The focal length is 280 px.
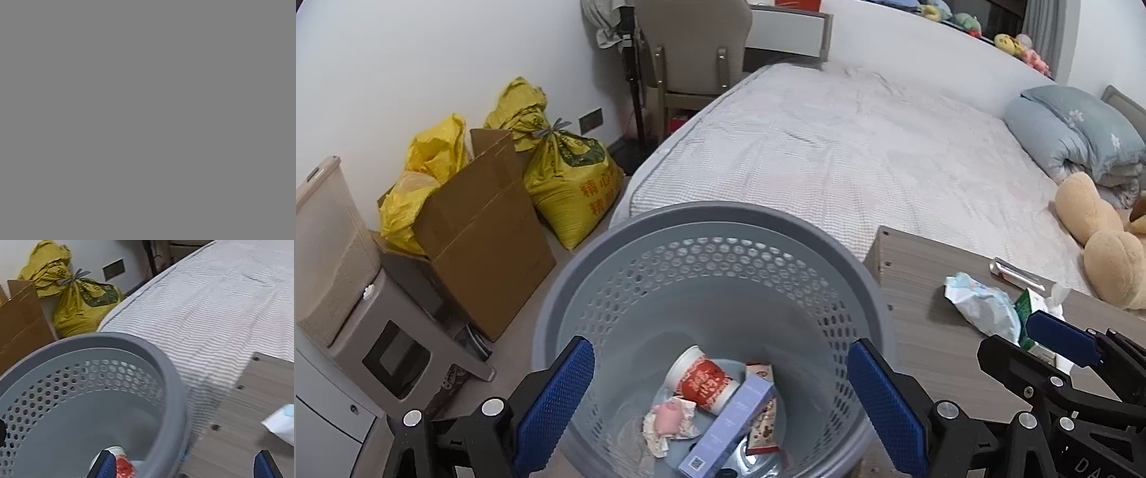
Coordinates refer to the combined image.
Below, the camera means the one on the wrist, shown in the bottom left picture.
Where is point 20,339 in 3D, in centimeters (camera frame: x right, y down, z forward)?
(-47.9, -8.3, 99.1)

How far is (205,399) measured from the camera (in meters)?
0.451

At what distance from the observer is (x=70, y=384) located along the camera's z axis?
0.388m

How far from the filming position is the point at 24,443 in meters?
0.359

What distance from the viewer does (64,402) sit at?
0.397 m

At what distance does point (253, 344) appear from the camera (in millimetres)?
465

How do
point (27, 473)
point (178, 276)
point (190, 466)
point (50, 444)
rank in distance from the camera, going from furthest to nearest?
1. point (178, 276)
2. point (50, 444)
3. point (27, 473)
4. point (190, 466)

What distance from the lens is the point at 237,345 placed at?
0.468 meters

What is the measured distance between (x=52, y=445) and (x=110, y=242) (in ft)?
4.661

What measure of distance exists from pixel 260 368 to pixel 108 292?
1130mm

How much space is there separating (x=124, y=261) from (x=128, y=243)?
0.118 meters

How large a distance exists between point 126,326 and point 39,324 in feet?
1.936

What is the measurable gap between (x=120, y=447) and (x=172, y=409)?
0.866ft

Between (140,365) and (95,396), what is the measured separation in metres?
0.112

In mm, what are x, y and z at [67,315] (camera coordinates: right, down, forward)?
(-389, -216, 1336)

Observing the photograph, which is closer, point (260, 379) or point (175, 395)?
point (175, 395)

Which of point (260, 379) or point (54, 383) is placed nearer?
point (260, 379)

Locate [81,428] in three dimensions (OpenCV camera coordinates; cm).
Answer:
(-10.4, 10.5, 42.2)

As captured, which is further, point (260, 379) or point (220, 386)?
point (220, 386)

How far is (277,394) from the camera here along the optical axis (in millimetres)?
256

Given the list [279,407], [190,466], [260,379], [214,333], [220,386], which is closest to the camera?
[190,466]

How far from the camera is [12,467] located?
32.5 cm

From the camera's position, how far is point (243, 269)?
2.327ft
